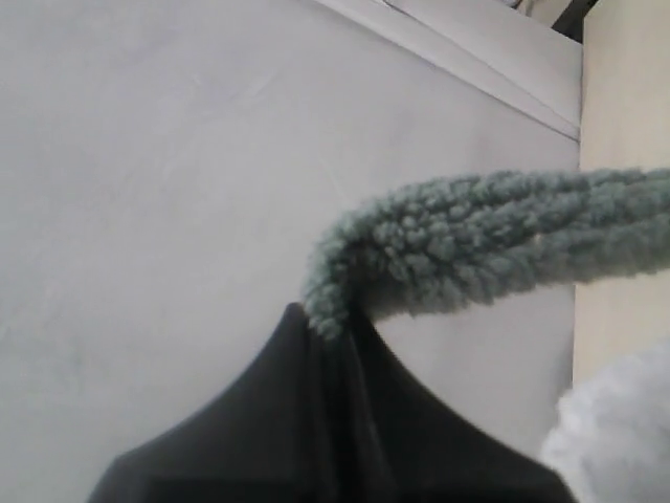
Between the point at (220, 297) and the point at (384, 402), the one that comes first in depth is the point at (384, 402).
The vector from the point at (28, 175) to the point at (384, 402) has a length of 42.9 centimeters.
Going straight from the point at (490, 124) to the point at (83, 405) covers 48.3 centimeters.
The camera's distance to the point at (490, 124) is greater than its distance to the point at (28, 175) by 17.1 centimeters.
